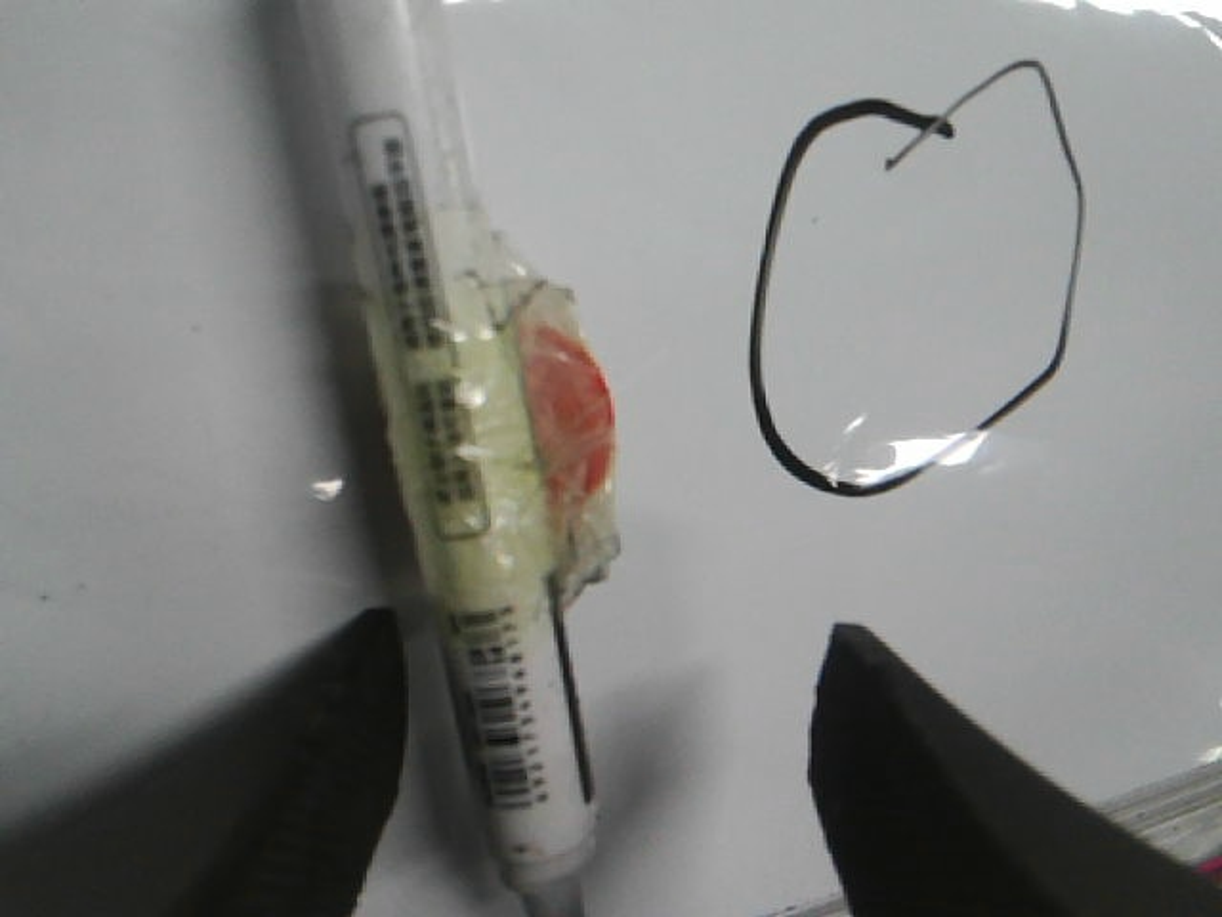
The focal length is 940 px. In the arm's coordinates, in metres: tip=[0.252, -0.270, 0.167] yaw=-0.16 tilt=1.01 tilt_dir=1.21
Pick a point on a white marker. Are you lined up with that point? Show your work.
White marker: pixel (478, 516)
Where the gripper would land, going straight down: (590, 705)
Gap right in the picture ~ -0.021 m
Gap up in the picture ~ 0.012 m
Picture right, in the arm's axes = (cos(yaw), sin(yaw)) = (cos(-0.16), sin(-0.16)) = (0.987, -0.159)
Picture up, in the arm's axes = (-sin(yaw), cos(yaw)) = (0.159, 0.987)
Move = gap right * picture right + gap up * picture up = -0.021 * (0.987, -0.159) + 0.012 * (0.159, 0.987) = (-0.019, 0.015) m
New position = tip + move = (0.252, -0.270) + (-0.019, 0.015) = (0.233, -0.255) m
Distance to move = sqrt((-0.019)**2 + 0.015**2) = 0.024 m
Lined up (within 0.02 m)? 0.024 >= 0.02, so no
